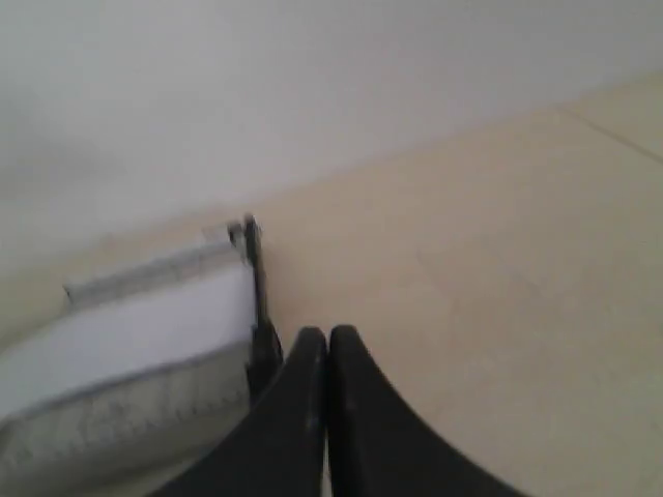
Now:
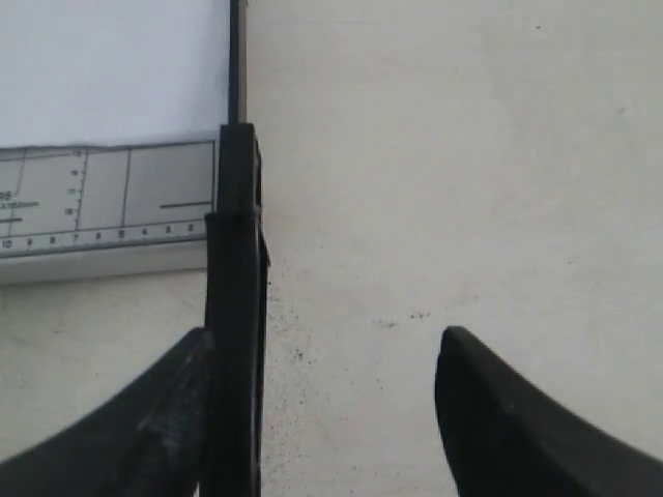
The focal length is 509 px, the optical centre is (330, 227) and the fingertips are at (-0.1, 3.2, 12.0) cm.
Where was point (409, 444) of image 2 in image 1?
out of view
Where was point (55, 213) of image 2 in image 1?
[150, 411]
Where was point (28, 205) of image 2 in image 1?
[133, 411]
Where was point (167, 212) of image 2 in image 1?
[221, 390]
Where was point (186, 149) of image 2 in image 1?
[232, 351]
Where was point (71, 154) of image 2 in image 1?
[160, 375]
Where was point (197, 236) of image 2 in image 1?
[242, 395]
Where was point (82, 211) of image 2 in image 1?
[167, 406]
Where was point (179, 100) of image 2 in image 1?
[225, 325]
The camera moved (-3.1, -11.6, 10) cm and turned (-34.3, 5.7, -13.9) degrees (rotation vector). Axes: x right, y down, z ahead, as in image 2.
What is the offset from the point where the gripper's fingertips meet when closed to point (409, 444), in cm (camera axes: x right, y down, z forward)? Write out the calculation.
Same point in image 1: out of view, so can't triangulate
Estimated depth ≈ 22.3 cm
Right of the camera = (x − centre x) × depth ÷ focal length = (409 − 330) × 22.3 ÷ 509 = 3.5 cm
Down from the camera = (y − centre y) × depth ÷ focal length = (444 − 227) × 22.3 ÷ 509 = 9.5 cm
From the fingertips = (right, down, depth) − fingertips = (3.5, 9.5, 22.3) − (-0.1, 3.2, 12.0) = (3.6, 6.3, 10.3) cm
Is that point where the fingertips would close? no
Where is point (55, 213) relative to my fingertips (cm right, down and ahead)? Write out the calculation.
Same point in image 1: (150, 411)
Lens distortion: small
With the camera's turn undone = (150, 411) rotated by (34.3, -5.7, 13.9) degrees = (89, 42)
Shift in y = 42 − 213 = -171 px
Pixels from centre = 42 − 227 = -185 px
Depth = (focal length × move down − pixels from centre × move ahead) ÷ shift = (509 × (-11.6) − (-185) × 10) ÷ (-171) = (-5904.4 − (-1850)) ÷ (-171) = -4054.4 ÷ (-171) = 23.7 cm
Right of the camera ≈ -12.6 cm
Down from the camera ≈ -0.6 cm
From the fingertips = (right, down, depth) − fingertips = (-12.6, -0.6, 23.7) − (-0.1, 3.2, 12.0) = (-12.5, -3.8, 11.7) cm
Is that point where the fingertips would close? no
